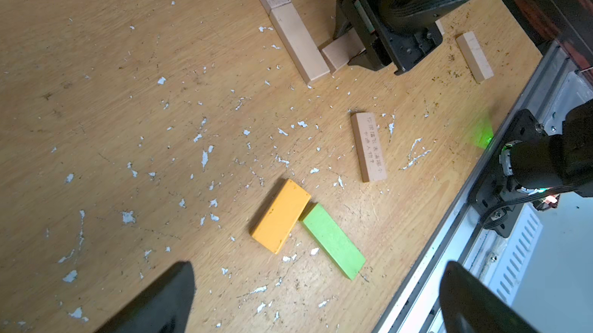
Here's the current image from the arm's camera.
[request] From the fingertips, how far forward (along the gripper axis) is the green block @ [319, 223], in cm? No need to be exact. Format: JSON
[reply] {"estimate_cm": 12}
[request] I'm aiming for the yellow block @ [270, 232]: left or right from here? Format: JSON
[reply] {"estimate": "left"}
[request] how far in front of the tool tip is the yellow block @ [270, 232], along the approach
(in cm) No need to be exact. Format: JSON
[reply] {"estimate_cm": 11}
